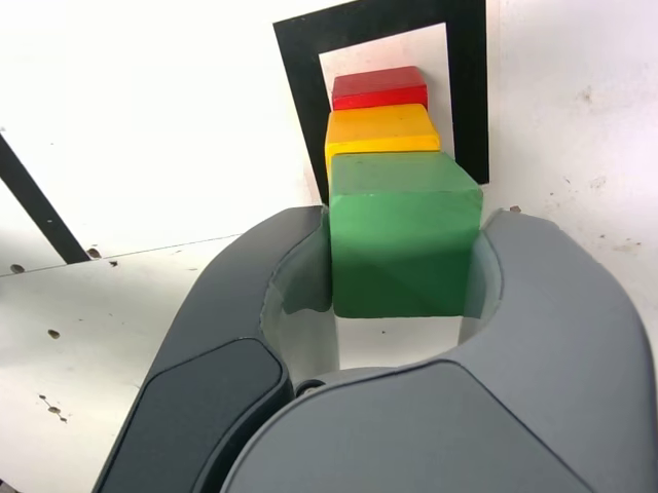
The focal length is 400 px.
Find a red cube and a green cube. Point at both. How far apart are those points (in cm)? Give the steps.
Red cube: at (392, 86), depth ~ 17.0 cm
Green cube: at (405, 210), depth ~ 9.8 cm
Offset in the image plane ~ 6.0 cm
Depth offset = 17.0 - 9.8 = 7.2 cm
Total distance = sqrt(offset in the image plane**2 + depth offset**2) = sqrt(6.0**2 + 7.2**2) = 9.4 cm
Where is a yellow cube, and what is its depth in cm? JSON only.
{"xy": [382, 128], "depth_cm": 14.6}
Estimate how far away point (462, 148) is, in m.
0.22
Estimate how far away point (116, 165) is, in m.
0.23
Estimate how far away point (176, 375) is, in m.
0.07
